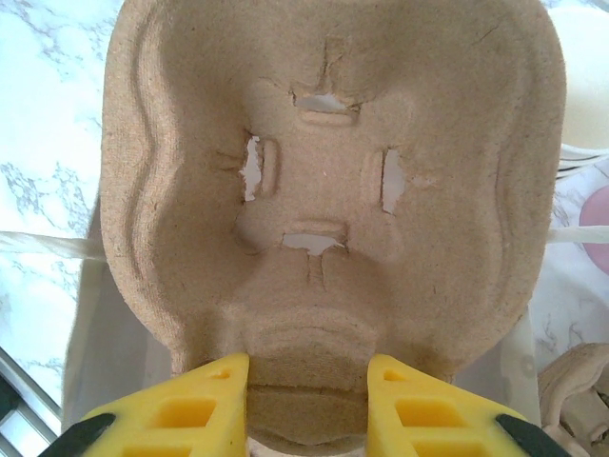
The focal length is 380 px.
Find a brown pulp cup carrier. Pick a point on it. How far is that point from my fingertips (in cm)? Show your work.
Where the fingertips would meet: pixel (306, 374), depth ≈ 9.3 cm
Brown pulp cup carrier: pixel (324, 143), depth ≈ 11.3 cm
Forward = object depth - fingertip depth = 11.3 - 9.3 = 2.0 cm
Right of the fingertips ≈ 0.5 cm
Down from the fingertips ≈ -6.2 cm
Straight-line distance = √(forward² + right² + down²) = √(2.0² + 0.5² + (-6.2)²) = 6.5 cm
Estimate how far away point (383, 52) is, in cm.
9.7
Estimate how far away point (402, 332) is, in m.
0.097
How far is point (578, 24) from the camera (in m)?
0.213
